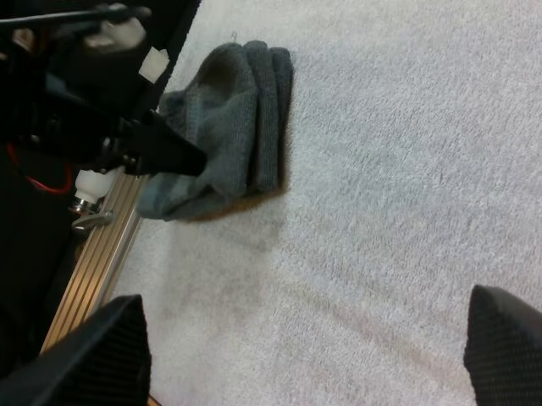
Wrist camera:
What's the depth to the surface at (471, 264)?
roughly 0.340 metres
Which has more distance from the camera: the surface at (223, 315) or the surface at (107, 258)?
the surface at (107, 258)
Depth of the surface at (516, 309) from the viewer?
roughly 0.092 metres
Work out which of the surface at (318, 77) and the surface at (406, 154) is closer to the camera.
the surface at (406, 154)
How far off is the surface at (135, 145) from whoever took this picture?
roughly 0.399 metres
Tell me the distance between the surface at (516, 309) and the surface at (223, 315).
roughly 0.399 metres
